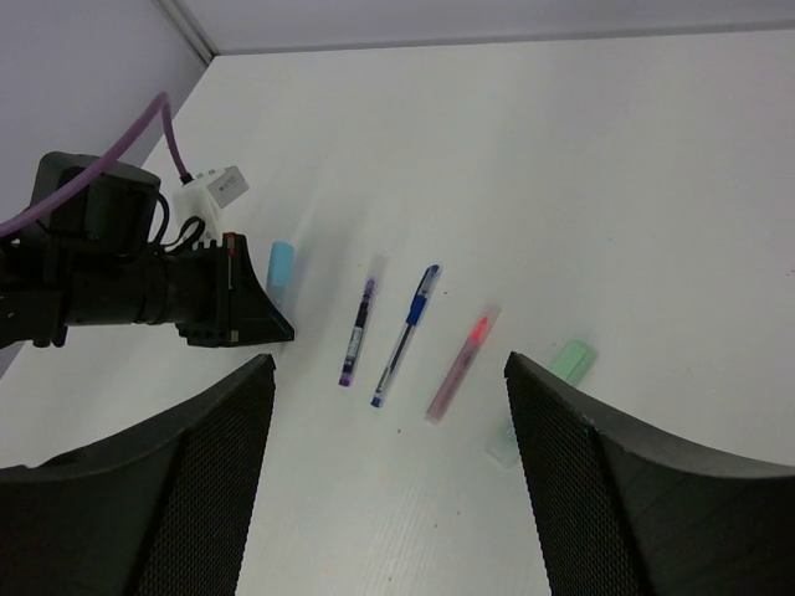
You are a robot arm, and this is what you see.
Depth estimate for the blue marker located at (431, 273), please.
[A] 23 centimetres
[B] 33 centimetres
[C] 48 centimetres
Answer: [C] 48 centimetres
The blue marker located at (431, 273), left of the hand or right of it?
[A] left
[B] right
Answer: [B] right
